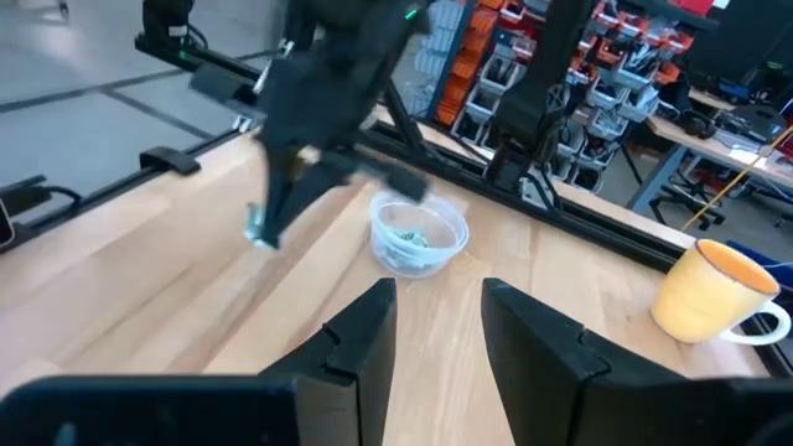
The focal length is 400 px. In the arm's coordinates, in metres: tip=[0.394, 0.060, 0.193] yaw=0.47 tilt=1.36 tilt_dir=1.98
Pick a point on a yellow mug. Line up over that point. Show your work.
Yellow mug: pixel (720, 289)
Where the gripper would land: below the image
Gap right in the image ≈ 0.363 m
Gap up in the image ≈ 0.225 m
Image right, in the arm's axes = (cos(yaw), sin(yaw)) = (cos(0.47), sin(0.47)) = (0.892, 0.453)
Image up, in the arm's axes = (-sin(yaw), cos(yaw)) = (-0.453, 0.892)
Move = gap right × image right + gap up × image up = 0.363 × (0.892, 0.453) + 0.225 × (-0.453, 0.892) = (0.222, 0.365) m
Goal = tip + move = (0.394, 0.060) + (0.222, 0.365) = (0.616, 0.425) m
Length of the move = √(0.222² + 0.365²) = 0.427 m
Lined up already (within 0.02 m)? 0.427 ≥ 0.02, so no
